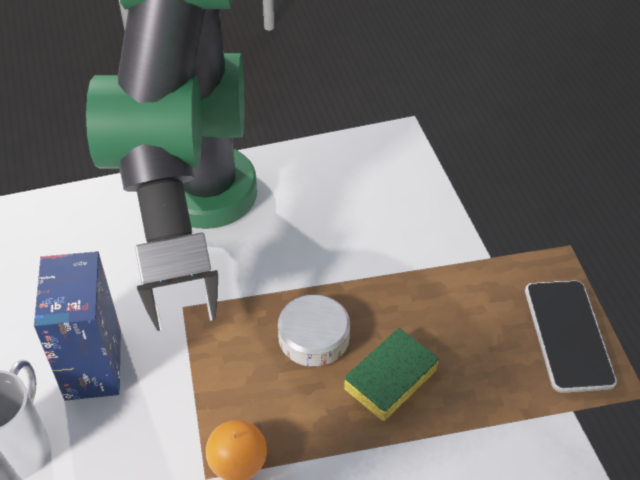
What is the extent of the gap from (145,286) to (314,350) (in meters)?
0.21

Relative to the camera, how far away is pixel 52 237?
3.851ft

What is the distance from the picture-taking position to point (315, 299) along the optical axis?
3.508ft

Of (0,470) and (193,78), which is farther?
(193,78)

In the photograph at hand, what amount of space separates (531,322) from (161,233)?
0.46 meters

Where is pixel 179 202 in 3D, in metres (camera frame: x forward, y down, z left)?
(0.963, -0.041, 0.152)

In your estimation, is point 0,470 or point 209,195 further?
point 209,195

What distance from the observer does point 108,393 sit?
1016 mm

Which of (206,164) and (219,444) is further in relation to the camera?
(206,164)

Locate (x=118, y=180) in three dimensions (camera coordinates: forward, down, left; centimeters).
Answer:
(124.2, -8.3, 28.1)

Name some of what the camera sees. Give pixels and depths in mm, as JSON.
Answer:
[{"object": "can", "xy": [314, 330], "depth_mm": 1040}, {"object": "mug", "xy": [27, 426], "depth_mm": 907}]

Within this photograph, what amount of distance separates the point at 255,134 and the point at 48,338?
4.425 ft

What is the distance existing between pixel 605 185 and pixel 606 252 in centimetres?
21.0

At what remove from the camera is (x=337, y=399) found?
1021 millimetres

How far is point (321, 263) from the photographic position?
3.774ft

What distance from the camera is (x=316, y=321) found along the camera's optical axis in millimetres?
1049

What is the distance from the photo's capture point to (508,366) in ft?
3.45

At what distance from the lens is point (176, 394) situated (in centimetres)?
102.4
